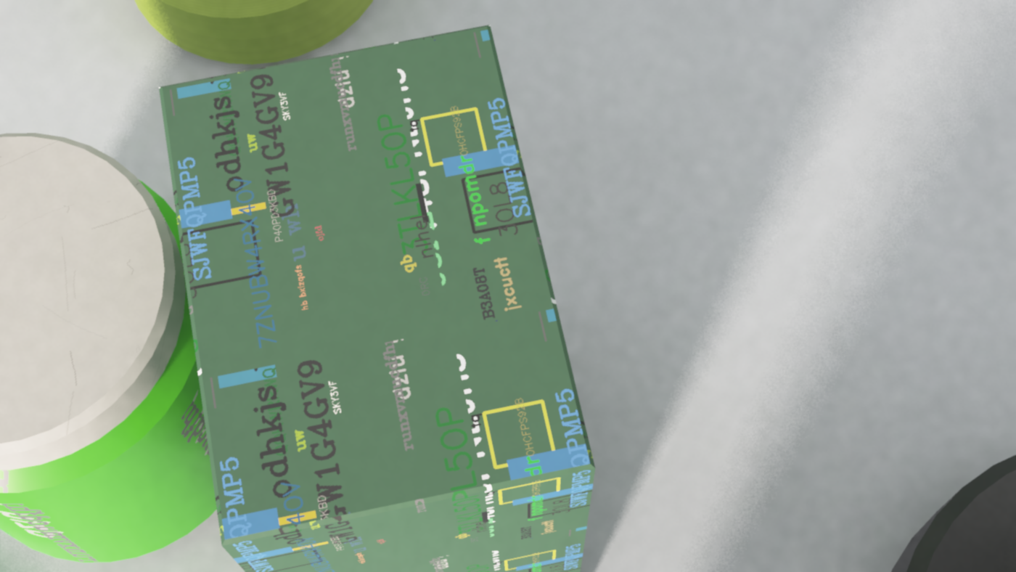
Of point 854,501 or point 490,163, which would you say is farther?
point 854,501

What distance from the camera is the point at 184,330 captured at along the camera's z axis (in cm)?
35.1

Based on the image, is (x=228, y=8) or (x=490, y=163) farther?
(x=228, y=8)

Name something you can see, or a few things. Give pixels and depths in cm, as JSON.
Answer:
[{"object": "box", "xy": [376, 316], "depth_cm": 27.9}]

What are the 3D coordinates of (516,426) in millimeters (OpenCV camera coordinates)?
(2, 25, 271)

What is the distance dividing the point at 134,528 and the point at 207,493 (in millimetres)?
23

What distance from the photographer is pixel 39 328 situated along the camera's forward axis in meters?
0.334

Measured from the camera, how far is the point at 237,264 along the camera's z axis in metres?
0.283

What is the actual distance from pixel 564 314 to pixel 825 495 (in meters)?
0.091

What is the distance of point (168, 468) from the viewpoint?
1.212ft

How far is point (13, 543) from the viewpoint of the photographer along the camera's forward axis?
1.380 ft

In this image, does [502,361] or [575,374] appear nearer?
[502,361]

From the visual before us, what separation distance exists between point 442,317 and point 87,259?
10.4cm

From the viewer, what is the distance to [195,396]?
36.0cm

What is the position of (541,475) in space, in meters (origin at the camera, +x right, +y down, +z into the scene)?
(0.006, 0.034, 0.267)

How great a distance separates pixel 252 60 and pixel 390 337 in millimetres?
217

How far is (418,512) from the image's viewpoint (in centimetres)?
27.1

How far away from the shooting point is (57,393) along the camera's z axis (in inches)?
12.90
